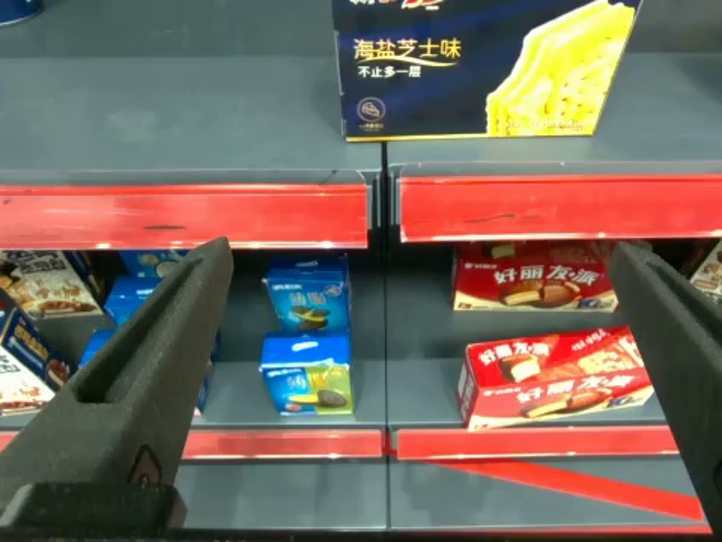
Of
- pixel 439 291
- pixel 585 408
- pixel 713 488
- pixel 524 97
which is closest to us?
pixel 713 488

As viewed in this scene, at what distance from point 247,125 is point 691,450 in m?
0.321

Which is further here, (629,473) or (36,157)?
(629,473)

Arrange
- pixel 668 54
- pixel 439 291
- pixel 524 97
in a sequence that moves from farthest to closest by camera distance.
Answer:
pixel 439 291
pixel 668 54
pixel 524 97

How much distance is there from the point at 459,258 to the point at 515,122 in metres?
0.350

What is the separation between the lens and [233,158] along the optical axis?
1.059 feet

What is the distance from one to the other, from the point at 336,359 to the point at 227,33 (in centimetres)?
34.2

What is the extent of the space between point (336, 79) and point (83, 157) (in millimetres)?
184

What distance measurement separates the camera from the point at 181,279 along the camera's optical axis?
0.347ft

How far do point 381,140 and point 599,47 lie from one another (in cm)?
14.0

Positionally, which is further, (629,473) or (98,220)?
(629,473)

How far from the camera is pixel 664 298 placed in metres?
0.097

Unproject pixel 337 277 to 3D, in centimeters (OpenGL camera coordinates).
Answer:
(-2.8, -0.8, -60.6)

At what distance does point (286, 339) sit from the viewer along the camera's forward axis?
573 mm

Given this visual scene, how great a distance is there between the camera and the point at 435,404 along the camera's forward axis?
2.130ft

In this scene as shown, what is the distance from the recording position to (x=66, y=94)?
0.370 meters

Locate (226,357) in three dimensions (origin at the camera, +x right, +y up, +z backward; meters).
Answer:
(-0.184, -0.118, -0.692)

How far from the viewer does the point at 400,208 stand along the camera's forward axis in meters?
0.323

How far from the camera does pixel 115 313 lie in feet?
1.988

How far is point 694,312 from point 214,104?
341mm

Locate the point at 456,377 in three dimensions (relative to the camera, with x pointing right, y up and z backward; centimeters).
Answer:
(13.1, -14.5, -67.2)

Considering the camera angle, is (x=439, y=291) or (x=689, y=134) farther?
(x=439, y=291)

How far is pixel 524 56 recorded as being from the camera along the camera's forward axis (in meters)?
0.281
